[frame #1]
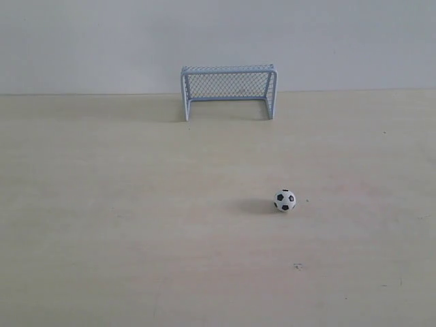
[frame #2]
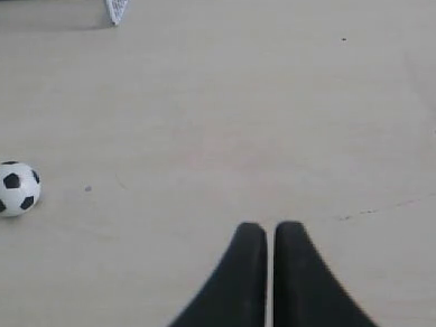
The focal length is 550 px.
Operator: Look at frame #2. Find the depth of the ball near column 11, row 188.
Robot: Looks like 34.7cm.
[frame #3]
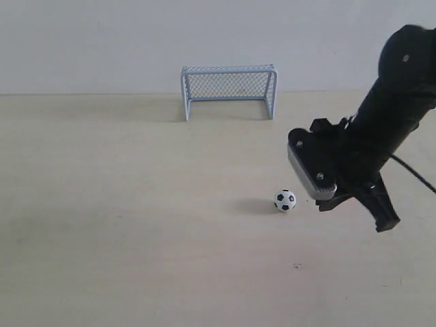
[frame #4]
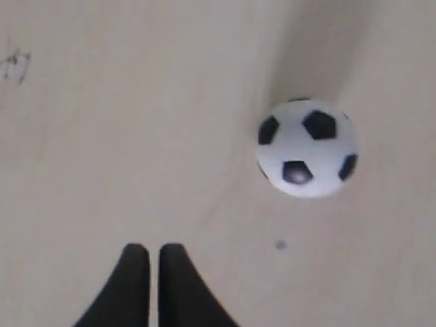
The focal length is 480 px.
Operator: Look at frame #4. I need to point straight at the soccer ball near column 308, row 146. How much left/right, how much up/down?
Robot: That's 4.9cm to the right and 1.8cm up.
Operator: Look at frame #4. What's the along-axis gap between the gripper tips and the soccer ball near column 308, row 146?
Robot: 4.7cm in the pointing direction.
